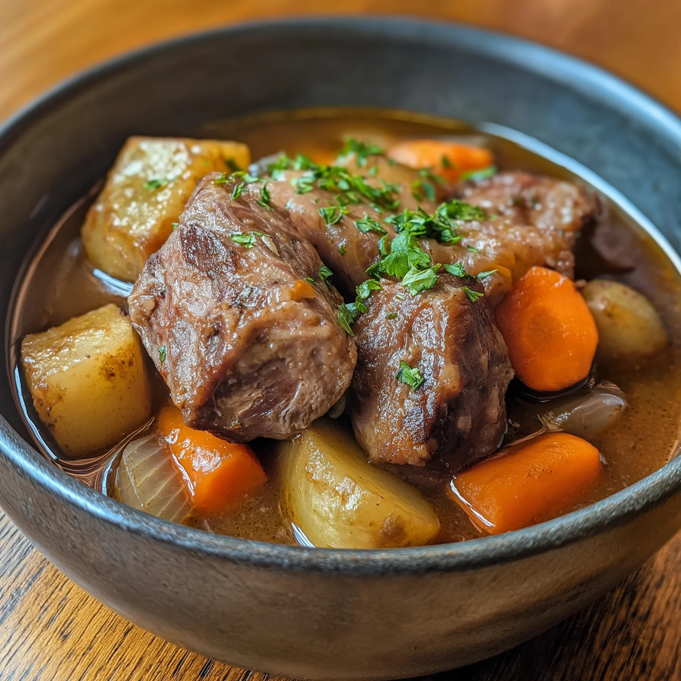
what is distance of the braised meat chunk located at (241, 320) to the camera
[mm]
224
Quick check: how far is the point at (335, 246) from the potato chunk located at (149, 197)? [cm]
5.8
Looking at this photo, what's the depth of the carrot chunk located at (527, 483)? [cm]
24.4
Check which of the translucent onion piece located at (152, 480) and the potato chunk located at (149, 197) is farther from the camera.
potato chunk
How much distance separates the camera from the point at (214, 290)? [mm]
231
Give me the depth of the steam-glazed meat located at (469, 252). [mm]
266
